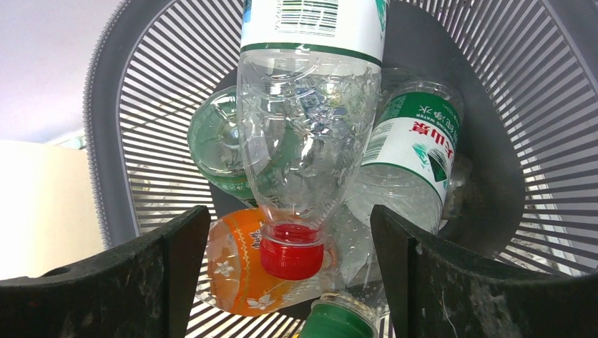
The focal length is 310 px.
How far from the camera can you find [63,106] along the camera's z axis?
50.5 cm

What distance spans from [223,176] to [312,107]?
0.079m

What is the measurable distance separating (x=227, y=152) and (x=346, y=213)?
80 mm

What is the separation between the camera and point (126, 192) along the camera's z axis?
18.4 centimetres

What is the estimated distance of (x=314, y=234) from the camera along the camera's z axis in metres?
0.145

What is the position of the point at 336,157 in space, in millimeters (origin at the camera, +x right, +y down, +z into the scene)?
(16, -5, 135)

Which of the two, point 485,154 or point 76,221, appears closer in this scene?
point 485,154

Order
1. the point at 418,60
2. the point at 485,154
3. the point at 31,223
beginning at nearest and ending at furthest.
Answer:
the point at 485,154, the point at 418,60, the point at 31,223

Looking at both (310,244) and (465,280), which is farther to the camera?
(310,244)

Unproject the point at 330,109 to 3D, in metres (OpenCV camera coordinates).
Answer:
(0.013, -0.025, 0.129)

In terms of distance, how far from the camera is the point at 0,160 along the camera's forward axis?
331 millimetres

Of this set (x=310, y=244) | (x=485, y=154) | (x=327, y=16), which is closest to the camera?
(x=327, y=16)

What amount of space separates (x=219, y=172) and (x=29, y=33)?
0.348 m

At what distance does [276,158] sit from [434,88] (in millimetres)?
174

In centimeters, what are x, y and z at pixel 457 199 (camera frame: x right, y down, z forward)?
(13.9, 2.7, 26.9)

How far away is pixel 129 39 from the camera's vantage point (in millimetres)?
200

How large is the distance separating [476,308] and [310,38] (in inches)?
4.16

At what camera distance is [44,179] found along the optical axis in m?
0.352

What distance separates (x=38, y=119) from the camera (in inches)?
20.73

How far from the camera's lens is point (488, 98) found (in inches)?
8.42

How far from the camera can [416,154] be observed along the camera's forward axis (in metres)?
0.190

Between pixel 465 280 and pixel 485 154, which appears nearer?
pixel 465 280

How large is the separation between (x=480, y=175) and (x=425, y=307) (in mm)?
208
